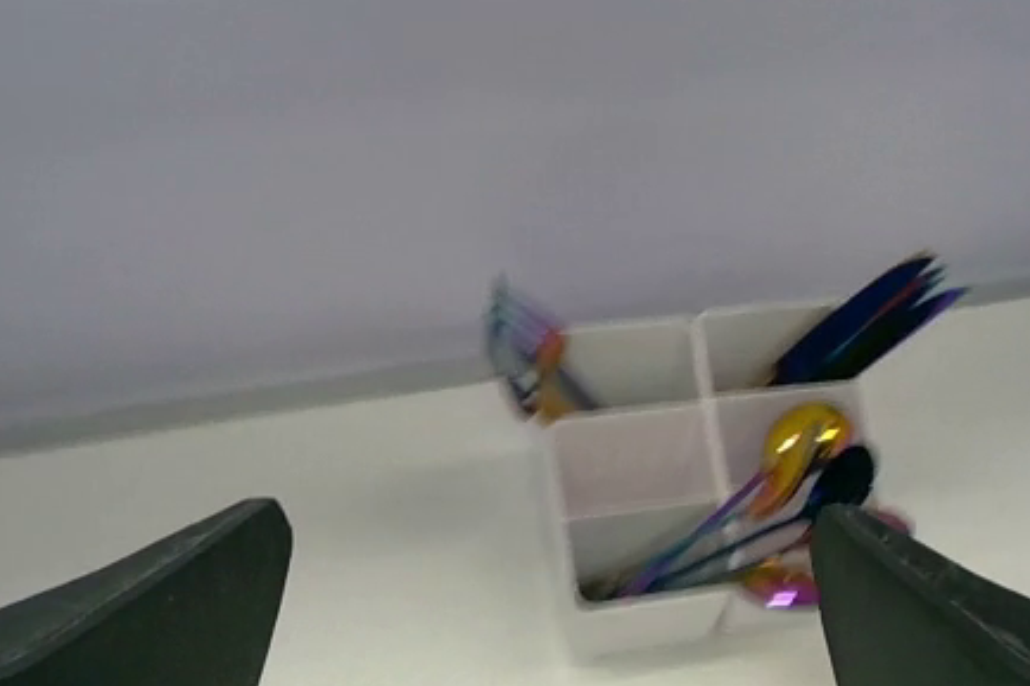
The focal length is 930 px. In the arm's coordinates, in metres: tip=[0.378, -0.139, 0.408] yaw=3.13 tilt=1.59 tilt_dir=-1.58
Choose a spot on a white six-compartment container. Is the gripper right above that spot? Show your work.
White six-compartment container: at (644, 466)
Spot straight below the gripper: below the image
Error right in the image: about 0.066 m
Error up in the image: about 0.258 m
Image right, in the arm's axes = (cos(yaw), sin(yaw)) = (cos(3.13), sin(3.13)) = (-1.000, 0.012)
Image up, in the arm's axes = (-sin(yaw), cos(yaw)) = (-0.012, -1.000)
Move = error right * image right + error up * image up = 0.066 * (-1.000, 0.012) + 0.258 * (-0.012, -1.000) = (-0.069, -0.257) m
New position = tip + move = (0.378, -0.139) + (-0.069, -0.257) = (0.309, -0.396) m
Length of the move = sqrt((-0.069)^2 + (-0.257)^2) = 0.266 m
Lined up (within 0.02 m)? 0.266 >= 0.02, so no
